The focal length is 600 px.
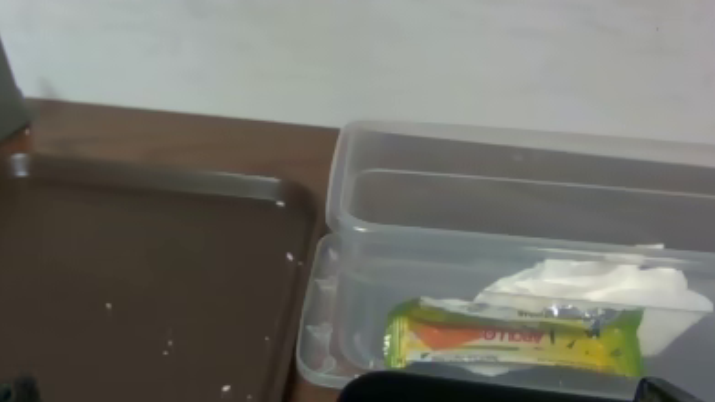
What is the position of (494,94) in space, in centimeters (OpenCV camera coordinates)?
(13.4, -10.5, 59.4)

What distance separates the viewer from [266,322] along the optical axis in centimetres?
35.3

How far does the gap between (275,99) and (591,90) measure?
313mm

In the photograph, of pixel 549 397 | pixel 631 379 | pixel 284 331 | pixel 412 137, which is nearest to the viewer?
pixel 549 397

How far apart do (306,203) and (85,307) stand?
186 mm

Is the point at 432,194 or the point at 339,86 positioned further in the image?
the point at 339,86

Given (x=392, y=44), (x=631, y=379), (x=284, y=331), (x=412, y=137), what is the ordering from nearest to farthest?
(x=631, y=379), (x=284, y=331), (x=412, y=137), (x=392, y=44)

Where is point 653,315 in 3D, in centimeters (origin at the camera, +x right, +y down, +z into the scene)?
(15.9, 6.2, 32.6)

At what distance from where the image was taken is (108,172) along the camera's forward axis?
0.487 metres

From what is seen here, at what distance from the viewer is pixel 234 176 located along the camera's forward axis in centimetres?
48.2

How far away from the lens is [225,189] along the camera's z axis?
0.481 m

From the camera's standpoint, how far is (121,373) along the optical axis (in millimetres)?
308

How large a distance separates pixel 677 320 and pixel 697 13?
33.8 centimetres

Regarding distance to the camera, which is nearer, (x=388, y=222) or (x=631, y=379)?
(x=631, y=379)

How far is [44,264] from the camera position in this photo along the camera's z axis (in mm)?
384

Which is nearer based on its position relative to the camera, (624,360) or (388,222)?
(624,360)

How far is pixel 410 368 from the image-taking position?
31.5 cm

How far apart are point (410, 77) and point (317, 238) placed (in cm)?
23.5

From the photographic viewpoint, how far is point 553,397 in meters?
0.271

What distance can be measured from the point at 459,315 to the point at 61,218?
30.6 cm

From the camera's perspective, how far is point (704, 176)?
385 millimetres

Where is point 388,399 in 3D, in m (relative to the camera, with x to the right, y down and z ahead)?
(0.014, 0.092, 0.274)

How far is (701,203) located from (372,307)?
9.46 inches
